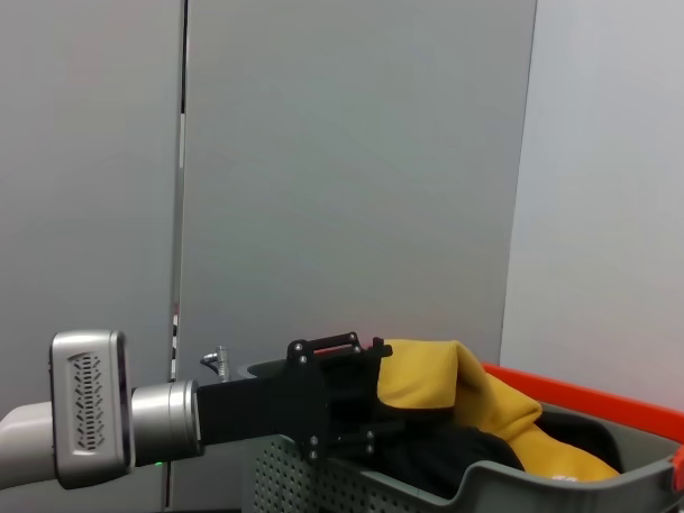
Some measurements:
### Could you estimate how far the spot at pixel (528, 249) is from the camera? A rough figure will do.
85 centimeters

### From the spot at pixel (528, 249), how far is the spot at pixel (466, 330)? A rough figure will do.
13 centimeters

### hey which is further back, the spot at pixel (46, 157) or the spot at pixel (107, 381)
The spot at pixel (46, 157)

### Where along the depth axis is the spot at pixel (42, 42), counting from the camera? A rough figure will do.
66 centimeters

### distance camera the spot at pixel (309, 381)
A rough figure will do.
49 centimeters

